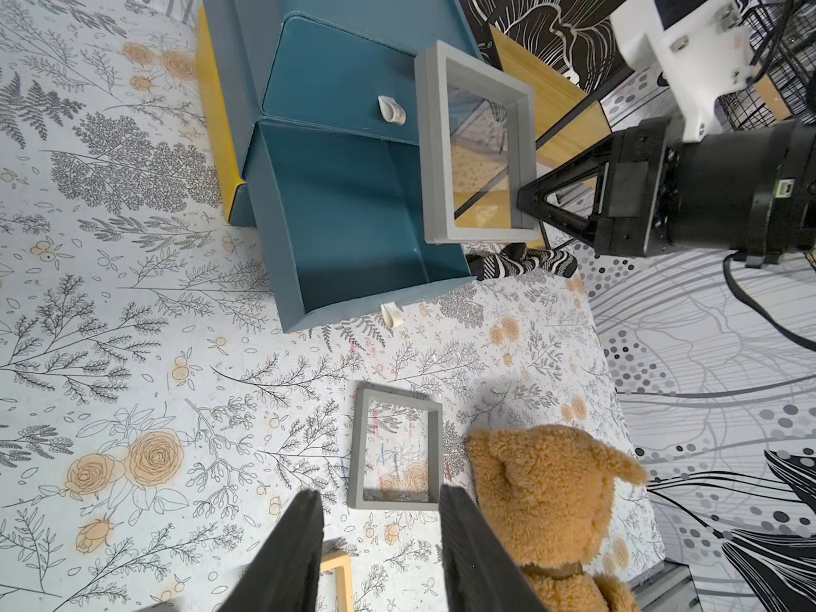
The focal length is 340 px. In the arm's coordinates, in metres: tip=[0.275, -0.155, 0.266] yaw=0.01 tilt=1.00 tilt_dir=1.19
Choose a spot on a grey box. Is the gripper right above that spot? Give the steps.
Grey box: at (367, 396)
Spot straight below the gripper: (224, 482)
Gap right in the image ≈ 0.134 m
Gap up in the image ≈ 0.079 m
Image right, in the arm's axes = (cos(yaw), sin(yaw)) = (cos(0.01), sin(0.01)) = (1.000, 0.010)
Image up, in the arm's axes = (-sin(yaw), cos(yaw)) = (-0.010, 1.000)
Move = gap right × image right + gap up × image up = 0.134 × (1.000, 0.010) + 0.079 × (-0.010, 1.000) = (0.133, 0.080) m
New position = tip + move = (0.275, -0.155) + (0.133, 0.080) = (0.408, -0.075) m
Length of the move = √(0.133² + 0.080²) = 0.155 m
Lined up (within 0.02 m)? 0.155 ≥ 0.02, so no
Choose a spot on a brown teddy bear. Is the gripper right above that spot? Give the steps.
Brown teddy bear: at (544, 470)
Spot straight below the gripper: (224, 482)
Gap right in the image ≈ 0.303 m
Gap up in the image ≈ 0.008 m
Image right, in the arm's axes = (cos(yaw), sin(yaw)) = (cos(0.01), sin(0.01)) = (1.000, 0.010)
Image up, in the arm's axes = (-sin(yaw), cos(yaw)) = (-0.010, 1.000)
Move = gap right × image right + gap up × image up = 0.303 × (1.000, 0.010) + 0.008 × (-0.010, 1.000) = (0.303, 0.011) m
New position = tip + move = (0.275, -0.155) + (0.303, 0.011) = (0.578, -0.144) m
Length of the move = √(0.303² + 0.011²) = 0.303 m
Lined up (within 0.02 m)? 0.303 ≥ 0.02, so no
